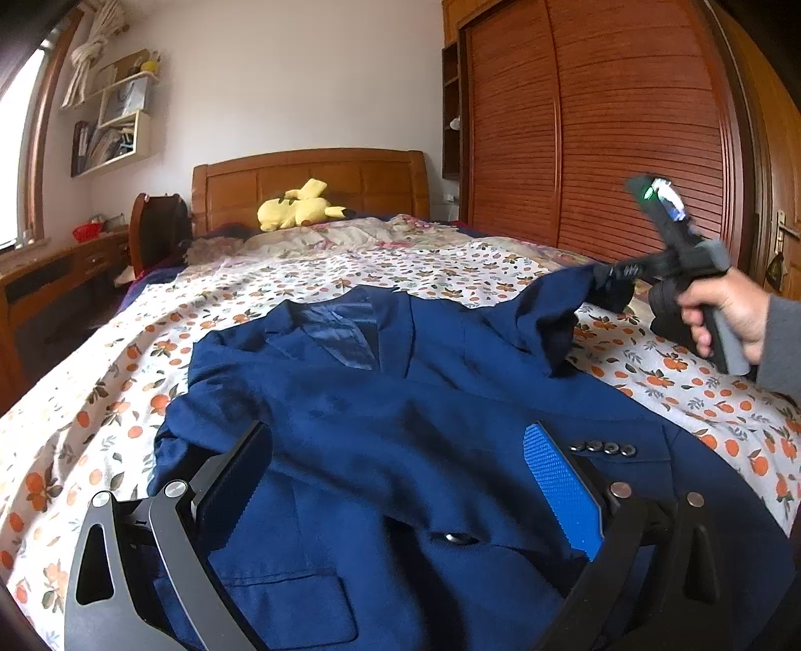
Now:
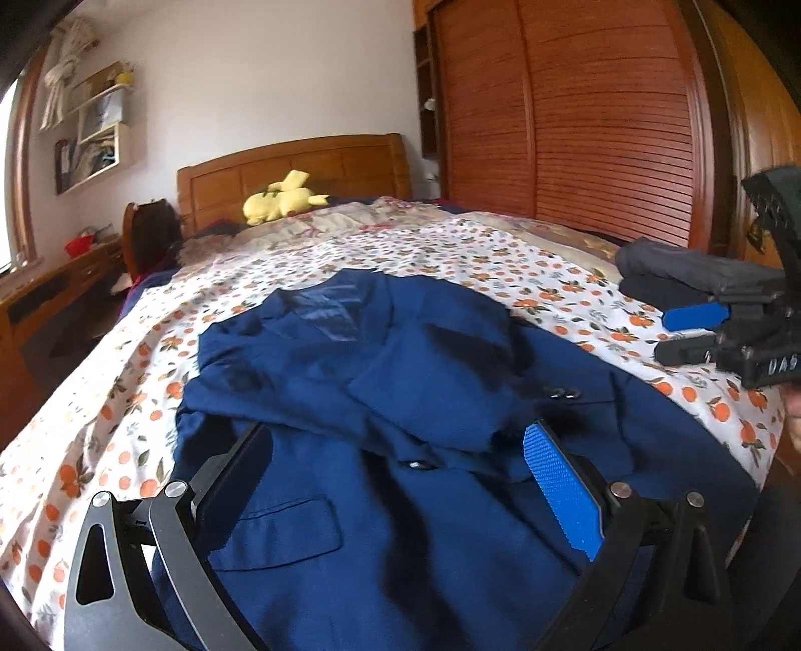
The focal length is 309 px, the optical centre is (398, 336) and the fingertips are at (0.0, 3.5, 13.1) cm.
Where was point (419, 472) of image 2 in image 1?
[455, 549]
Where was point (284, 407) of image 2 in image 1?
[283, 449]
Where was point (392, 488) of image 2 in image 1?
[423, 569]
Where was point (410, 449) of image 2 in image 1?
[445, 516]
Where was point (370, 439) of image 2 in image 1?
[393, 502]
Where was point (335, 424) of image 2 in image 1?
[347, 477]
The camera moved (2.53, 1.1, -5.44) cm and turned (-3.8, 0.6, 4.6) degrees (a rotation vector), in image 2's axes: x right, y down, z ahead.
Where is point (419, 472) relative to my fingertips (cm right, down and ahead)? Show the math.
In image 1: (455, 549)
Lens distortion: too large to triangulate
Depth ≈ 20.6 cm
Right of the camera ≈ 1.5 cm
Down from the camera ≈ 9.8 cm
Offset = (right, down, depth) - fingertips = (1.5, 9.8, 20.6) - (0.0, 3.5, 13.1) = (1.5, 6.3, 7.5) cm
Between the fingers? no
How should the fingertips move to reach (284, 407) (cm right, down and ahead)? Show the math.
In image 1: (283, 449)
Lens distortion: too large to triangulate
Depth ≈ 27.7 cm
Right of the camera ≈ -11.0 cm
Down from the camera ≈ 6.8 cm
Offset = (right, down, depth) - fingertips = (-11.0, 6.8, 27.7) - (0.0, 3.5, 13.1) = (-11.0, 3.3, 14.6) cm
Between the fingers? no
